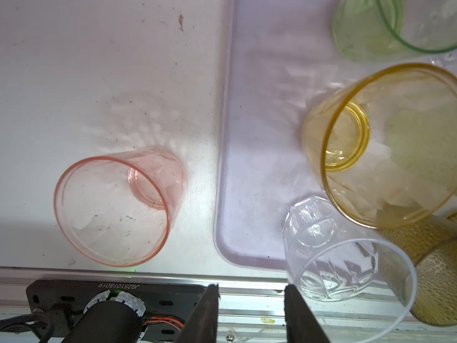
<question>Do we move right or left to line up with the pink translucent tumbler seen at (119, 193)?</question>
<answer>Left.</answer>
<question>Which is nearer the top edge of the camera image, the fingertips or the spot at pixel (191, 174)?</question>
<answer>The spot at pixel (191, 174).</answer>
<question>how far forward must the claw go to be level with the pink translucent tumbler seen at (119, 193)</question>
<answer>About 4.7 inches.</answer>
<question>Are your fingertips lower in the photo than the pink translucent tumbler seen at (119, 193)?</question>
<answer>Yes.</answer>
